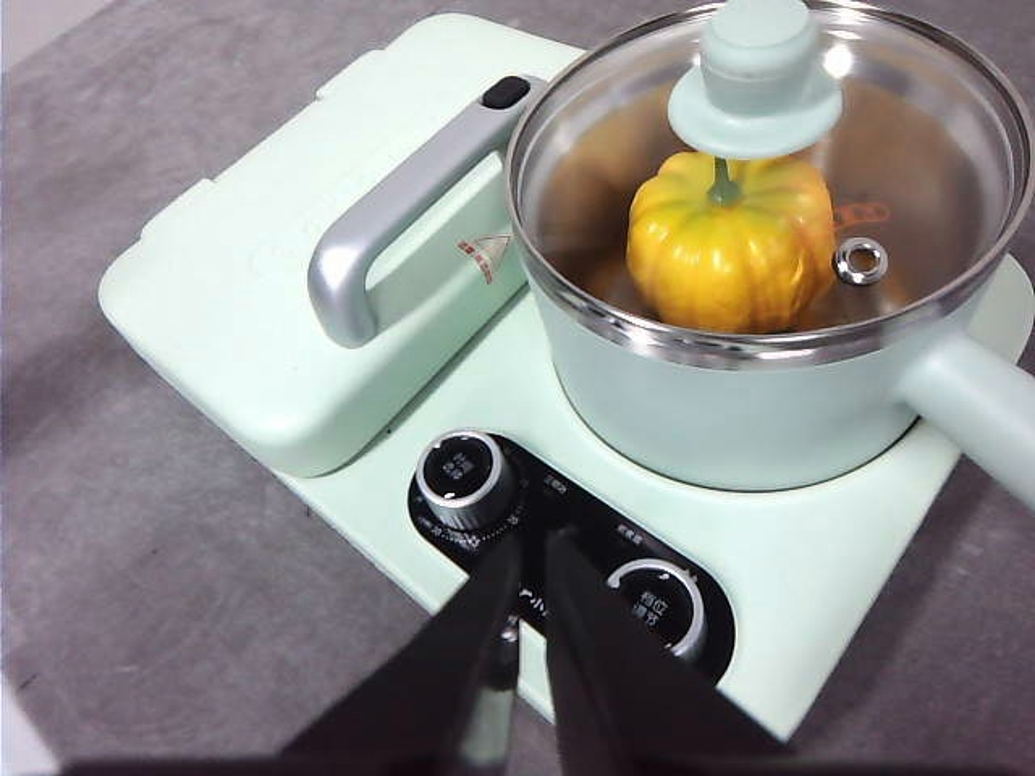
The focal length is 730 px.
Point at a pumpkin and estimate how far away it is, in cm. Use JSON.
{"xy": [731, 238], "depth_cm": 26.8}
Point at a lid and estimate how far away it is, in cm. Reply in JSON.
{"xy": [925, 157], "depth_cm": 25.4}
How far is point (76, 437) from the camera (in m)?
0.415
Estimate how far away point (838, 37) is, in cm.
25.9
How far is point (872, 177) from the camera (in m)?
0.274
